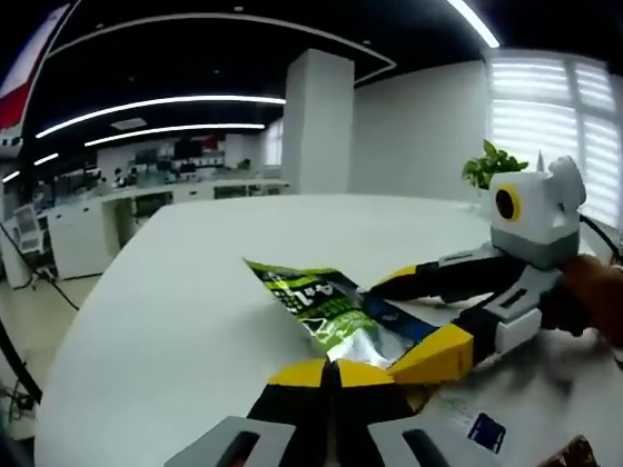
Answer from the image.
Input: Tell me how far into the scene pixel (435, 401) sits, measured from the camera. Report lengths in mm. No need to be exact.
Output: 92mm
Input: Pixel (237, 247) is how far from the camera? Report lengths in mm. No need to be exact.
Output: 339mm
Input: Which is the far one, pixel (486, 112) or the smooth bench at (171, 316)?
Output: pixel (486, 112)
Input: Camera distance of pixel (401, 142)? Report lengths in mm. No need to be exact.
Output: 2995mm
